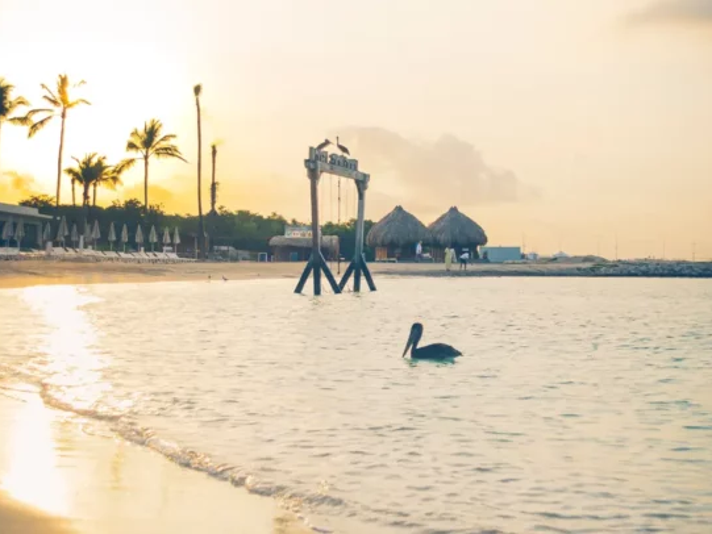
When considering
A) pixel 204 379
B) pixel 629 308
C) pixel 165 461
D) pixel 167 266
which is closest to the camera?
pixel 165 461

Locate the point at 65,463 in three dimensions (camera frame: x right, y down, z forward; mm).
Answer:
(-1908, 1291, 6272)

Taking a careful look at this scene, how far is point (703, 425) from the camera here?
9329mm

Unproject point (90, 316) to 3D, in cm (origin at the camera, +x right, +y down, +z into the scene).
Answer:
(-594, 110, 2136)

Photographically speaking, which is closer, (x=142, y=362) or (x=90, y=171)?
(x=142, y=362)

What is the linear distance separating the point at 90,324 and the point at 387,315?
930 centimetres

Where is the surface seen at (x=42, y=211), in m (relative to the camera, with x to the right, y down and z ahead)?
(-26.09, -4.66, 79.63)

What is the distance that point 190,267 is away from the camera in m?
57.0

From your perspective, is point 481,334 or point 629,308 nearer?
point 481,334

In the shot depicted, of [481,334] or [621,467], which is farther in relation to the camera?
[481,334]

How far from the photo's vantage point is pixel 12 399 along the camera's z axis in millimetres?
9109

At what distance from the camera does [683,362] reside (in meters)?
15.8

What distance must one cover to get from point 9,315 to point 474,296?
2120 cm

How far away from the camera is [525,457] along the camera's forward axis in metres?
7.39

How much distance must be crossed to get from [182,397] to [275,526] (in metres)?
5.15

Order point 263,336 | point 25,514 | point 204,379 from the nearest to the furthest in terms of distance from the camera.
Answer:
point 25,514 < point 204,379 < point 263,336

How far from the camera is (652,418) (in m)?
9.67

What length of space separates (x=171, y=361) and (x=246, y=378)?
2.05m

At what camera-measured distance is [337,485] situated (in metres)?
6.25

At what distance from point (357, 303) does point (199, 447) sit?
977 inches

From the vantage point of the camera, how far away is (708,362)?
15.9 metres

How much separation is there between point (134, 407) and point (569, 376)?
21.4ft

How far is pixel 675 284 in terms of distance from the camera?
6000 cm
